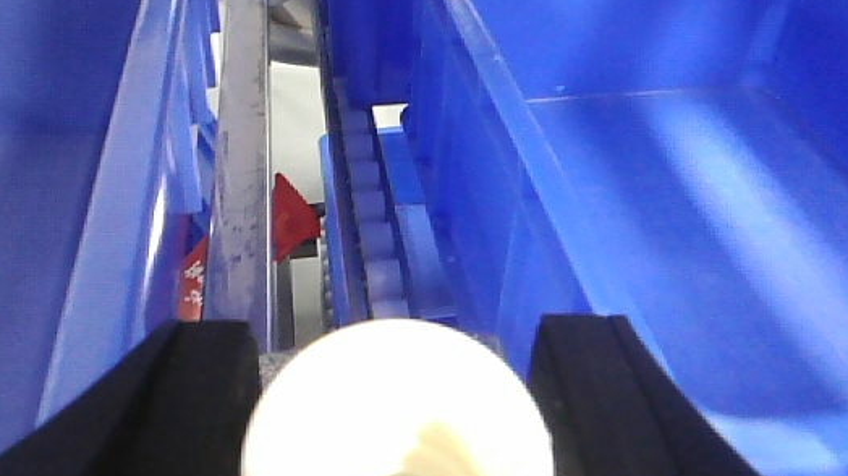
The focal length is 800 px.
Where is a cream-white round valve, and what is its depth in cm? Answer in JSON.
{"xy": [397, 450], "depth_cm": 10.1}
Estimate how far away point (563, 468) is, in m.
0.09
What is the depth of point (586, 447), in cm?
8.6
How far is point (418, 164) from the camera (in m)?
0.56
